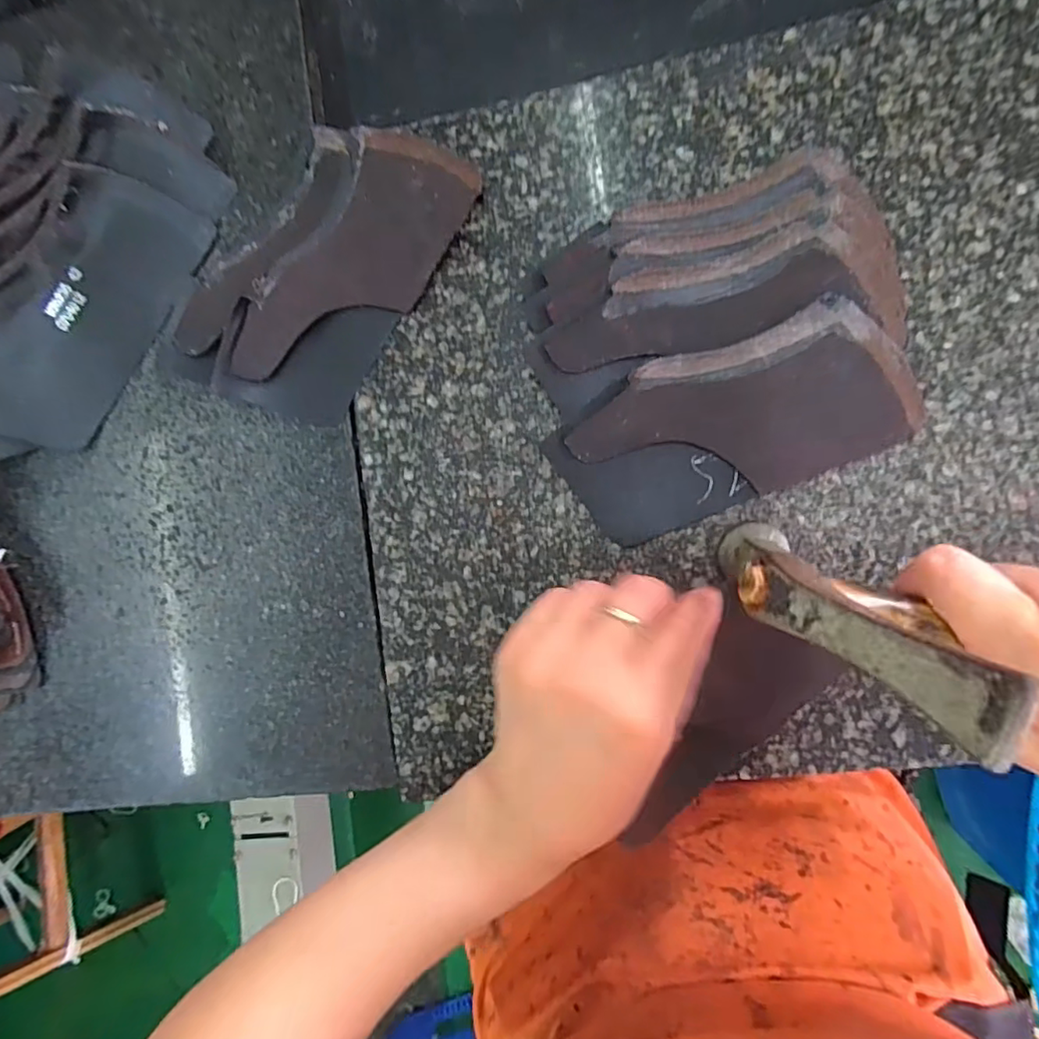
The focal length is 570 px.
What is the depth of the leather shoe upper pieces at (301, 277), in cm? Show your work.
Opposite edges: (411, 135), (237, 401)
Physical span ≈ 16.6 cm
Apparent span = sqrt((411 - 237)^2 + (401 - 135)^2) = 318 px
Distance from the camera = focal length * physical span / apparent span = 570 * 16.6 / 318 = 29.8 cm
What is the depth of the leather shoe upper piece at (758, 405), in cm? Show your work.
Opposite edges: (564, 481), (904, 356)
Physical span ≈ 16.8 cm
Apparent span = sqrt((904 - 564)^2 + (481 - 356)^2) = 362 px
Distance from the camera = focal length * physical span / apparent span = 570 * 16.8 / 362 = 26.5 cm
